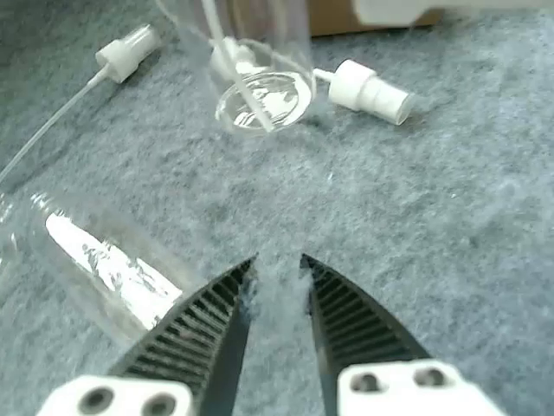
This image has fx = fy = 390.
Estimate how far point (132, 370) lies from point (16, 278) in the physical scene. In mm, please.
171 mm

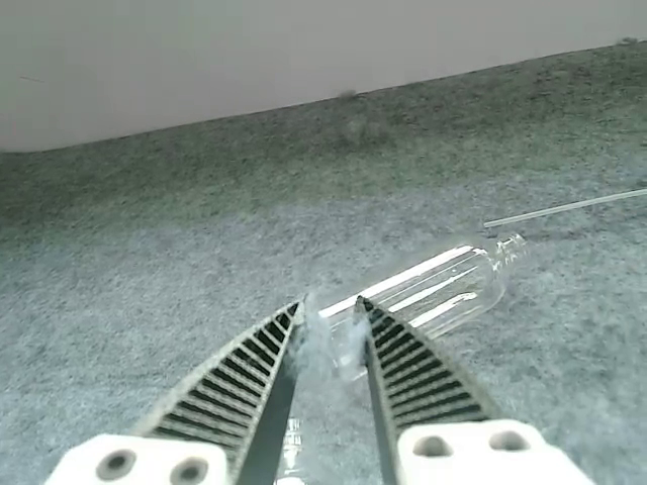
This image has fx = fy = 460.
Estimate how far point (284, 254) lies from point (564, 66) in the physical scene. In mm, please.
298 mm

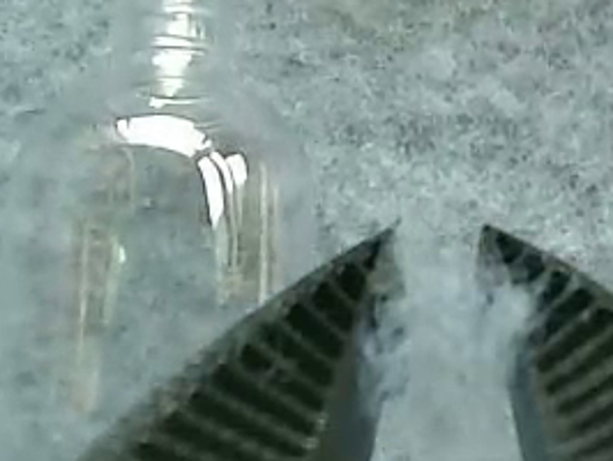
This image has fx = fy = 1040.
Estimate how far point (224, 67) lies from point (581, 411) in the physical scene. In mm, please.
106 mm

